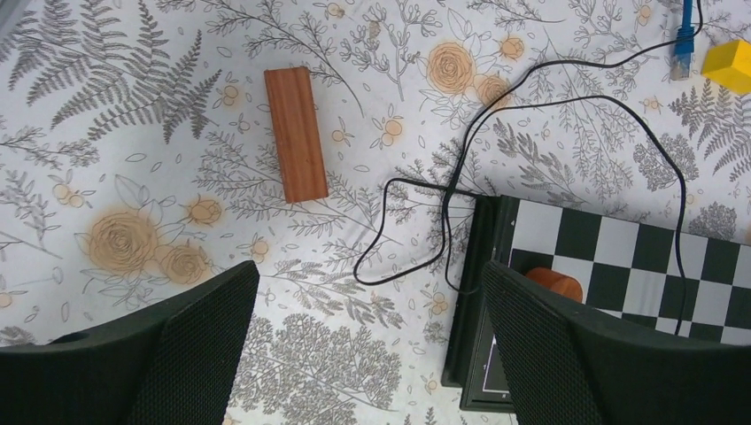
[request] From the fingertips, how far forward (along the gripper axis) is the yellow block seen at (729, 65) in mm? A rough figure will do.
[reply] 225 mm ahead.
[request] The wooden block seen at (295, 135) is to the right of the end effector, true?
[reply] No
[request] How long is a straight line from the fingertips to the chessboard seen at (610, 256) in mm? A rough figure will do.
[reply] I'd put it at 231 mm.
[request] In order to align with the yellow block seen at (729, 65), should the arm translate left or right?
[reply] Right.
[request] Say how far the tool tip is from the blue plug. Answer in mm. A rough figure will do.
[reply] About 360 mm straight-line.
[request] How deep is the wooden block seen at (295, 135) relative to the fingertips, in the gripper's pointing direction in mm? A rough figure will do.
[reply] Approximately 125 mm.
